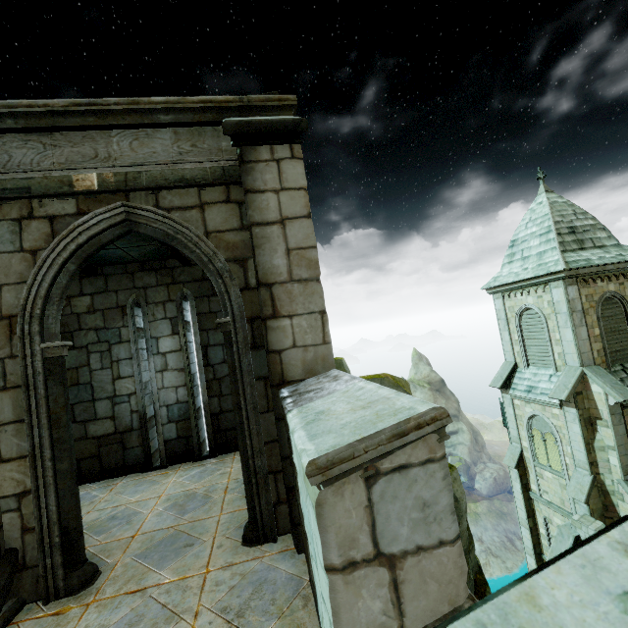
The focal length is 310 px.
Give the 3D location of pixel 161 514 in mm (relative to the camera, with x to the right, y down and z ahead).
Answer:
(-2168, 2851, 4461)

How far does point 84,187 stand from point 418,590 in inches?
176

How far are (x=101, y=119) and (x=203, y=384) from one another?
4777 mm

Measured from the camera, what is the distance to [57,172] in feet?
11.7

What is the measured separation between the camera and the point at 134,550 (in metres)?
3.70

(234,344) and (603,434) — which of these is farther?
(603,434)

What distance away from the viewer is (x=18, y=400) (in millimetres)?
3242

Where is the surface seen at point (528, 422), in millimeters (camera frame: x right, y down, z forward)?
(12429, 6286, 18203)

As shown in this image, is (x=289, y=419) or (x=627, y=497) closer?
(x=289, y=419)

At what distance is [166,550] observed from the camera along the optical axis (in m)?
3.61

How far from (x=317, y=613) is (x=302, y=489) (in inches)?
54.1

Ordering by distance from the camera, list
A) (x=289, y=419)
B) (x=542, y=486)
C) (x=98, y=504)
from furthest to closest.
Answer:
1. (x=542, y=486)
2. (x=98, y=504)
3. (x=289, y=419)

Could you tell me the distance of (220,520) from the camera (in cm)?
407

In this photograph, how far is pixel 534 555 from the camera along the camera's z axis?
18.5 metres

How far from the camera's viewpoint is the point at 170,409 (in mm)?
6492

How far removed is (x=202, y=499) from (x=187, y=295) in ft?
12.9

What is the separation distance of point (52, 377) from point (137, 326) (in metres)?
3.46

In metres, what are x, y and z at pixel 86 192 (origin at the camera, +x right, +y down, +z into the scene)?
(-2.53, -1.35, 3.50)

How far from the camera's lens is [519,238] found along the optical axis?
19.1m

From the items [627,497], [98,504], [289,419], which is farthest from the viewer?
[627,497]

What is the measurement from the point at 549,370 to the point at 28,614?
2117 centimetres

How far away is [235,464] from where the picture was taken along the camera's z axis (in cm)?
592

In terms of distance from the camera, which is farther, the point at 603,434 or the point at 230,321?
the point at 603,434
